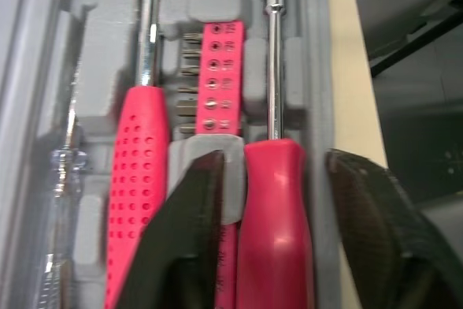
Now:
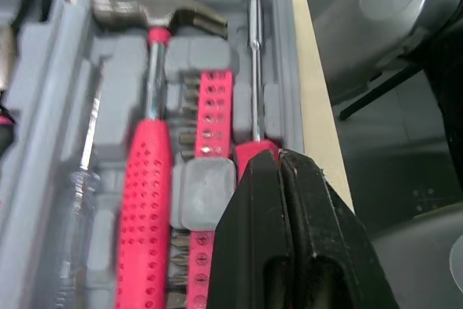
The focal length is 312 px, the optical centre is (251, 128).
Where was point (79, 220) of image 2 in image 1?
[63, 206]
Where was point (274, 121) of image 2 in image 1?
[296, 88]
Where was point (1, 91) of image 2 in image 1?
out of view
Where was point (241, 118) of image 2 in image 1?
[253, 83]
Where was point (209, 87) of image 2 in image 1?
[214, 44]
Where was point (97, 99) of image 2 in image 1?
[80, 60]
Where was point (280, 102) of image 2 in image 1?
[304, 62]
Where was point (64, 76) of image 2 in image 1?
[38, 33]
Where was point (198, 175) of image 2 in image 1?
[199, 155]
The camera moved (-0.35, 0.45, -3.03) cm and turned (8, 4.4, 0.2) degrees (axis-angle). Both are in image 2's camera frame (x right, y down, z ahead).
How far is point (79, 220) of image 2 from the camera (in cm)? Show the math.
In image 1: (63, 206)
Lens distortion: small
Corrected for the turn = (63, 206) rotated by (-8, -4.4, -0.2) degrees = (19, 261)
Shift in x = 19 − 79 = -60 px
Pixels from centre = 19 − 251 = -232 px
Depth = (focal length × move right − pixels from centre × move ahead) / shift = (312 × (-0.35) − (-232) × (-3.03)) / (-60) = (-109.2 − 702.96) / (-60) = -812.16 / (-60) = 13.5 cm
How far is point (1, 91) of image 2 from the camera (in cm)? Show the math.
In image 1: out of view, so can't triangulate
Depth by eye ≈ 15.1 cm
